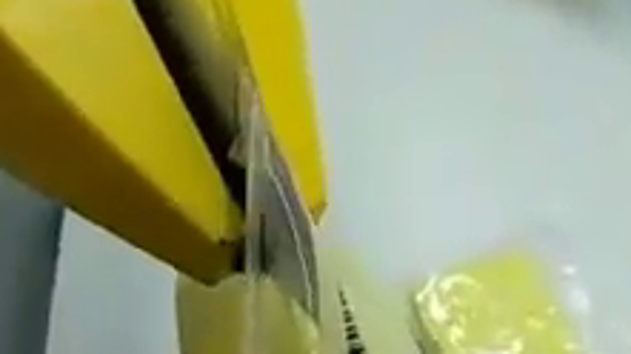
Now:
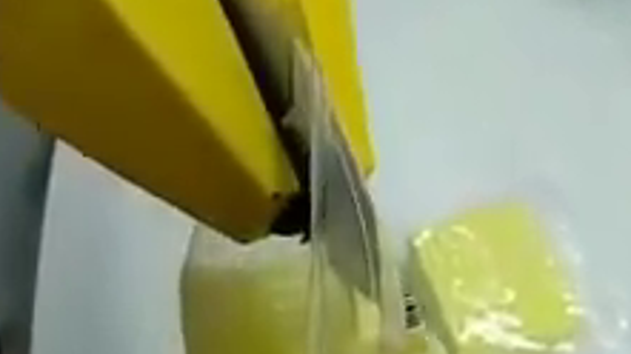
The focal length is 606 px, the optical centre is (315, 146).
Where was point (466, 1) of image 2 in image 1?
[473, 41]
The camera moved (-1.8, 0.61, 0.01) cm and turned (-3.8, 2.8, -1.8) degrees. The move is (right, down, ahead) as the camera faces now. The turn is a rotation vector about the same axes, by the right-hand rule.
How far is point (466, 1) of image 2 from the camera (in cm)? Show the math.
Match in image 1: (473, 41)
Lens distortion: too large to triangulate
Depth by eye ≈ 56.5 cm
